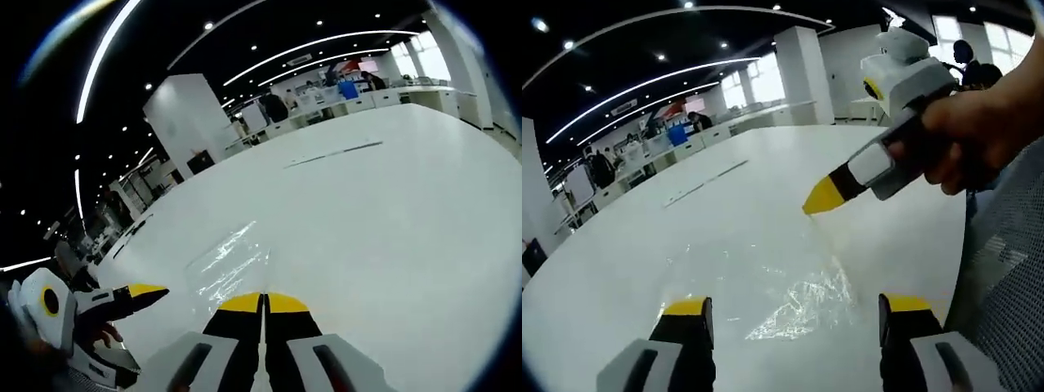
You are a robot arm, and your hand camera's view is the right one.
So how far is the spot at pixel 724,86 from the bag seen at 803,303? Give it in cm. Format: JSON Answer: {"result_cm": 705.1}
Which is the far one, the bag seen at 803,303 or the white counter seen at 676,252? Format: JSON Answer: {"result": "white counter"}
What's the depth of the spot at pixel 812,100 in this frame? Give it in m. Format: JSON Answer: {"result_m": 3.665}
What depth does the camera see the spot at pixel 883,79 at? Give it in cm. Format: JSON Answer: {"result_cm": 12.5}
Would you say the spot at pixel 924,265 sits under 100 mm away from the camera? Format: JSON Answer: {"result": false}
